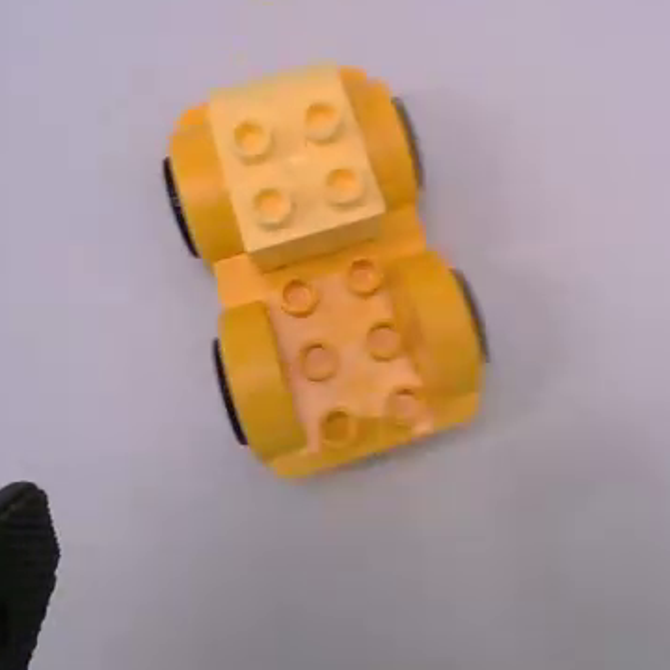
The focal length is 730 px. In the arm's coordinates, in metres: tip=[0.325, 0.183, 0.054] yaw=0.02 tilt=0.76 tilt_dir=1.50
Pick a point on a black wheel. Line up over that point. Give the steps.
Black wheel: pixel (220, 375)
Going straight down, the gripper lands at: (374, 500)
Error right in the picture: about -0.035 m
Error up in the picture: about 0.029 m
Picture right, in the arm's axes = (cos(yaw), sin(yaw)) = (cos(0.02), sin(0.02)) = (1.000, 0.020)
Picture up, in the arm's axes = (-sin(yaw), cos(yaw)) = (-0.020, 1.000)
Move = error right * picture right + error up * picture up = -0.035 * (1.000, 0.020) + 0.029 * (-0.020, 1.000) = (-0.036, 0.028) m
Target = tip + move = (0.325, 0.183) + (-0.036, 0.028) = (0.289, 0.211) m
Distance to move = sqrt((-0.036)^2 + 0.028^2) = 0.046 m
Lined up before the move (within 0.02 m)? 0.046 >= 0.02, so no
